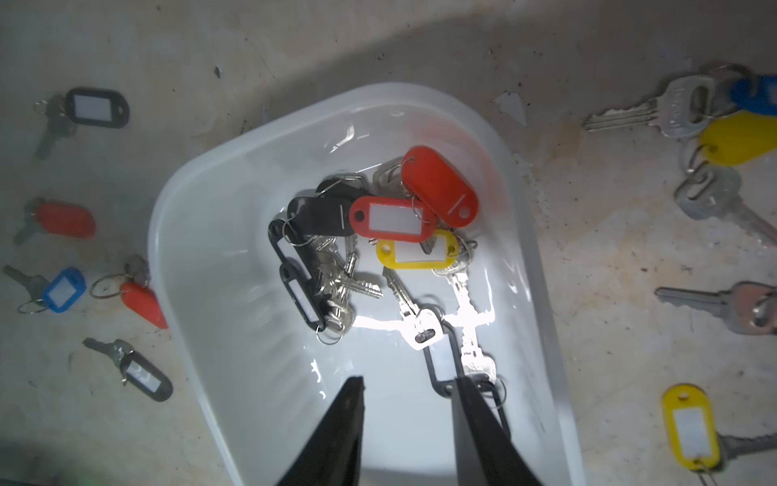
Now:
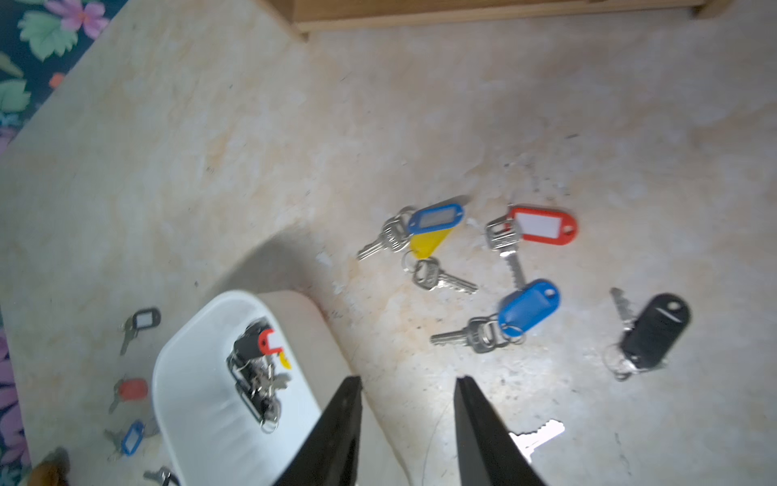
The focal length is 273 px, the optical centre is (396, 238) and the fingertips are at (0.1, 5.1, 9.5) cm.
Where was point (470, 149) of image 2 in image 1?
out of view
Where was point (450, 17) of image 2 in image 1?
out of view
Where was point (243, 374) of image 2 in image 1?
[299, 254]
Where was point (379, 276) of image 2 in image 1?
[612, 170]
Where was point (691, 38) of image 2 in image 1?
out of view
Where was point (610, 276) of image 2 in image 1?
out of view
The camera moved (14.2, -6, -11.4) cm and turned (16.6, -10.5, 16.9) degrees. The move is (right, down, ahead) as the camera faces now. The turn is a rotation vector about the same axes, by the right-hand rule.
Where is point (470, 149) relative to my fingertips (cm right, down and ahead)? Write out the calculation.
Same point in image 1: out of view, so can't triangulate
Estimated depth: about 21.6 cm
Right of the camera: about 5.8 cm
Down from the camera: about -6.6 cm
From the fingertips = (right, down, depth) - fingertips = (5.8, -6.6, 21.6) - (0.1, 5.1, 9.5) = (5.7, -11.7, 12.1) cm
Is that point where the fingertips would close? no
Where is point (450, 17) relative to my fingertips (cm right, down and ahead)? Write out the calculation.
Same point in image 1: out of view, so can't triangulate
Estimated depth: about 21.1 cm
Right of the camera: about 4.2 cm
Down from the camera: about -16.0 cm
From the fingertips = (right, down, depth) - fingertips = (4.2, -16.0, 21.1) - (0.1, 5.1, 9.5) = (4.1, -21.1, 11.6) cm
Is that point where the fingertips would close? no
